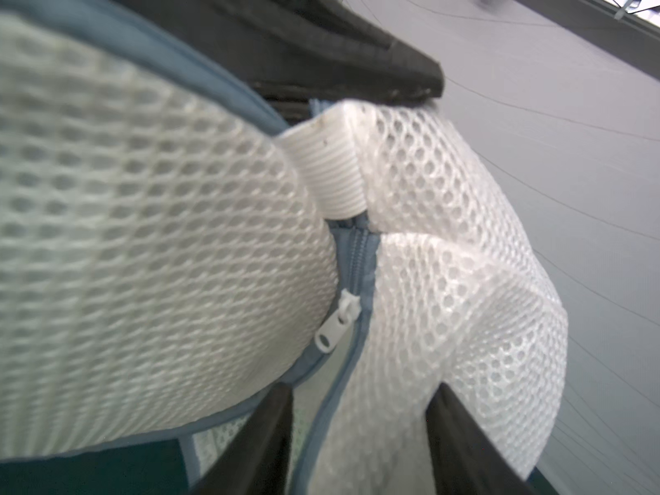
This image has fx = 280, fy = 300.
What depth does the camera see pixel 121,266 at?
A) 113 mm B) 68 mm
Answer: B)
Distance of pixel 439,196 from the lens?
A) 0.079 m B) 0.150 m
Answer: A)
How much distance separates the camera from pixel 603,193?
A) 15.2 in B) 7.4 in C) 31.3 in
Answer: A)
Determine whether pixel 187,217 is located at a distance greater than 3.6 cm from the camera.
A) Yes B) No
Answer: A)
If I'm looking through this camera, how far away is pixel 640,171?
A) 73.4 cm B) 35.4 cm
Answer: B)
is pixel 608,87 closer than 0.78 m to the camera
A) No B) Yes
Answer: B)
